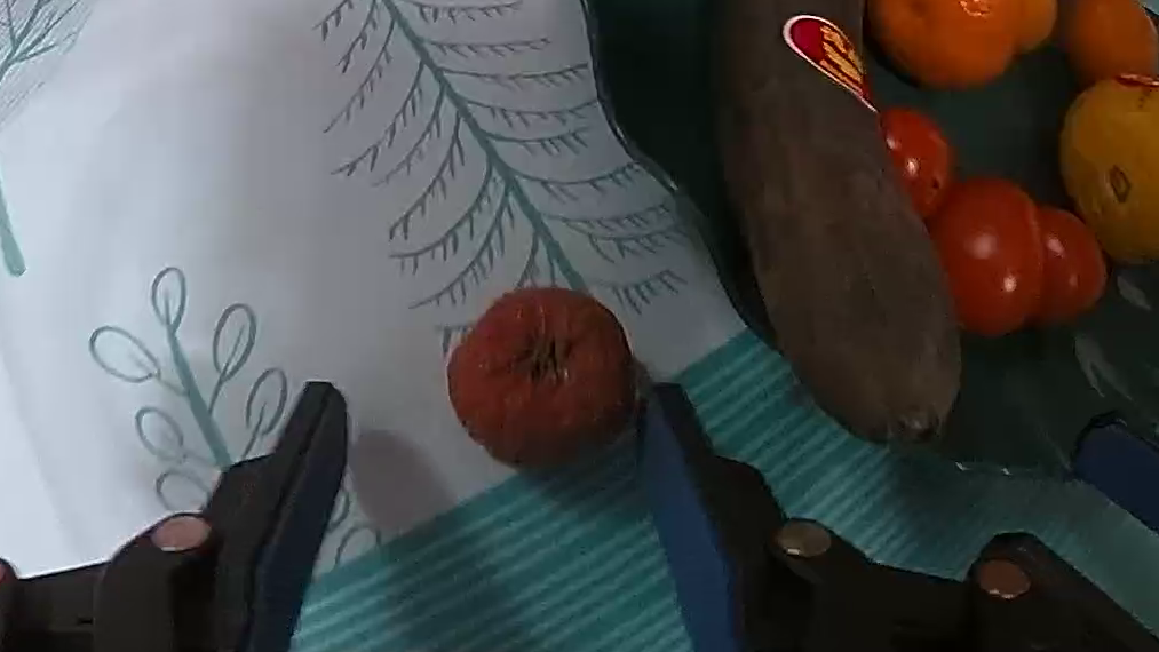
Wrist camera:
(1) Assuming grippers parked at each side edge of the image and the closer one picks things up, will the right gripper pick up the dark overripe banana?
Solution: yes
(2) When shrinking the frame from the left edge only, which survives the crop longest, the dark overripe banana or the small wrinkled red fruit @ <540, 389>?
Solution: the dark overripe banana
